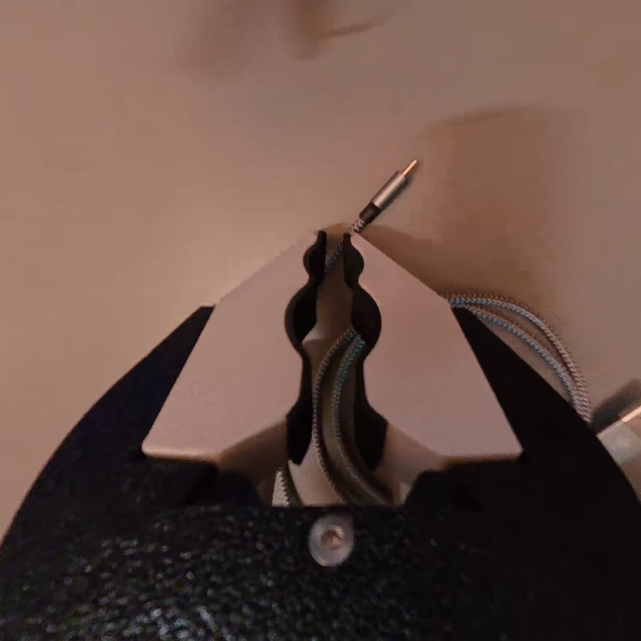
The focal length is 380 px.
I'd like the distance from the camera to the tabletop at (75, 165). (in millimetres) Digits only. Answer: 163
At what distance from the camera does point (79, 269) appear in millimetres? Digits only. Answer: 172
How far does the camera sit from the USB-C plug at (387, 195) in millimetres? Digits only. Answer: 143
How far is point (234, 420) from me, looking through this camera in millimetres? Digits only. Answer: 73
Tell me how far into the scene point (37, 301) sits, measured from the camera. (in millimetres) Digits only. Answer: 178
